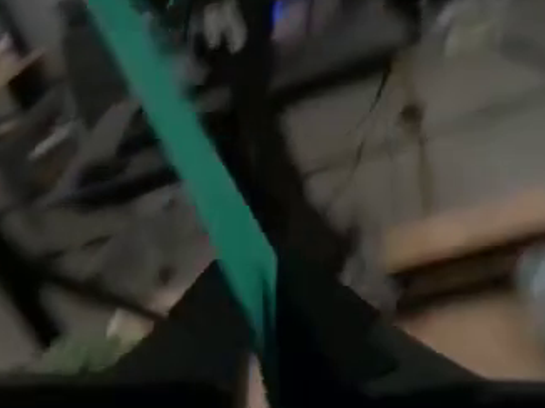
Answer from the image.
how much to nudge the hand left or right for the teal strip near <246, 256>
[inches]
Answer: 0.1 inches left
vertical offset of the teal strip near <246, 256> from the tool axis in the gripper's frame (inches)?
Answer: 0.4 inches up
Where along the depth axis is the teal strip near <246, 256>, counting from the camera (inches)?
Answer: about 3.7 inches
